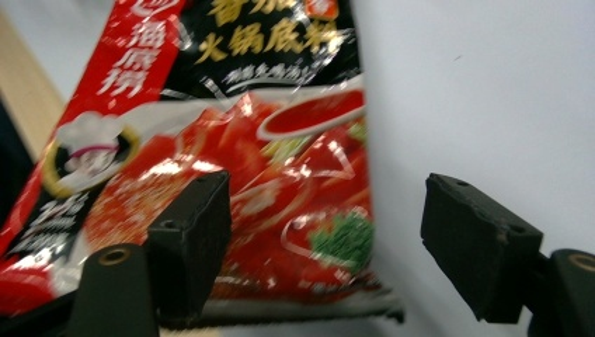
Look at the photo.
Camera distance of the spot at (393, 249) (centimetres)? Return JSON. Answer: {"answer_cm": 12.8}
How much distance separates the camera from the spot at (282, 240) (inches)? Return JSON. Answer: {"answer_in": 4.1}
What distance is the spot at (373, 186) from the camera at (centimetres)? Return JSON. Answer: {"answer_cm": 14.3}
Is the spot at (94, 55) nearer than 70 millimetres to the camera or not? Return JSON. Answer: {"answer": false}
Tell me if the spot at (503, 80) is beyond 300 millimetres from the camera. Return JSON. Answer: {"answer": false}
